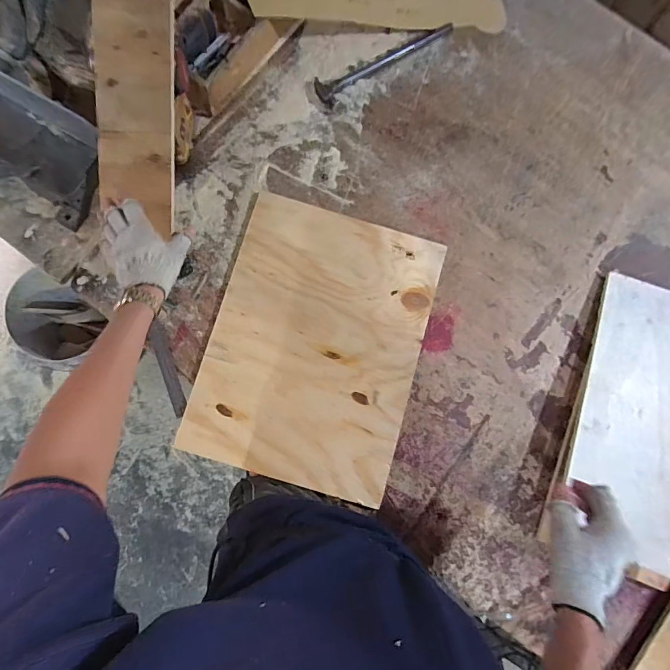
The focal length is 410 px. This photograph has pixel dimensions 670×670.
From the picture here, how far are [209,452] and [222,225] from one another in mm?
384

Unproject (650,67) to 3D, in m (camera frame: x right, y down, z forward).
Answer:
(0.612, -0.517, 0.898)

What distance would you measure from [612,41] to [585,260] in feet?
1.565

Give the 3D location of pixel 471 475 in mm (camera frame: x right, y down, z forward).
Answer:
(219, 230, 667)

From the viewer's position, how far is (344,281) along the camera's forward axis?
706 millimetres

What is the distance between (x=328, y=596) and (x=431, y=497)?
368mm

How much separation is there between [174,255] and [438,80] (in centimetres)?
61.1

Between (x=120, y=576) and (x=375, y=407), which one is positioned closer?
(x=375, y=407)

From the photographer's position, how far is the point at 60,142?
63.9 cm

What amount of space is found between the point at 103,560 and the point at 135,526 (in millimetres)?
1156

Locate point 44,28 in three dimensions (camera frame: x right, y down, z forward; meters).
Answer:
(-0.471, -0.492, 0.662)

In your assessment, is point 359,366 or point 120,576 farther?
point 120,576

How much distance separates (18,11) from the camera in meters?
0.622

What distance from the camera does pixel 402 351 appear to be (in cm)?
69.1

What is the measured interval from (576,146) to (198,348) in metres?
0.785

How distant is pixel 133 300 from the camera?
19.34 inches

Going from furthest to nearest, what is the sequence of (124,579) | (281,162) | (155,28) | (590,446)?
1. (124,579)
2. (281,162)
3. (590,446)
4. (155,28)

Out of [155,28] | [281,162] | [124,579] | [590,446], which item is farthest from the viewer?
[124,579]

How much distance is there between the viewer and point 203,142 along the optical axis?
0.733m

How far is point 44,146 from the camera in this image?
63.3 cm

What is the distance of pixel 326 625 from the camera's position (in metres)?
0.280

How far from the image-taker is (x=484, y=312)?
0.738 m

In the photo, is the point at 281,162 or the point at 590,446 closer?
the point at 590,446
